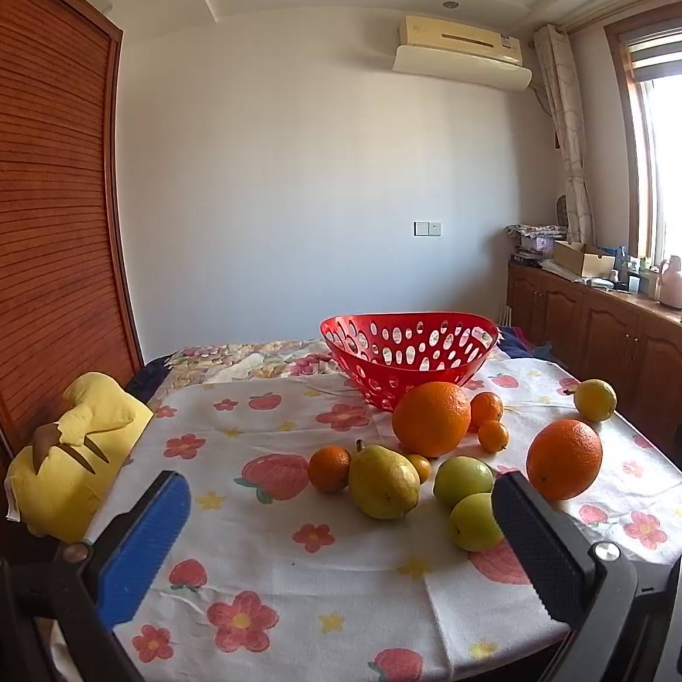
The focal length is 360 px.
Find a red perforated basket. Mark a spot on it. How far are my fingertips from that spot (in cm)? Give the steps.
Where the fingertips would meet: pixel (341, 464), depth ≈ 13.1 cm
Red perforated basket: pixel (407, 348), depth ≈ 59.4 cm
Ahead = object depth - fingertip depth = 59.4 - 13.1 = 46.3 cm
Right of the fingertips ≈ 10.9 cm
Down from the fingertips ≈ -7.3 cm
Distance = sqrt(ahead^2 + right^2 + down^2) = sqrt(46.3^2 + 10.9^2 + (-7.3)^2) = 48.1 cm
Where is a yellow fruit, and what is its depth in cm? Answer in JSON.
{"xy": [596, 400], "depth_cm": 40.2}
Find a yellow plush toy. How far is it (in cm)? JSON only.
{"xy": [73, 457], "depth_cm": 46.0}
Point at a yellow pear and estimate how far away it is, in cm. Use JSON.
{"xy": [382, 481], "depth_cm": 28.9}
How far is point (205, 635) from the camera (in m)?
0.196
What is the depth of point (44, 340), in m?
0.659
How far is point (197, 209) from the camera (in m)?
1.871
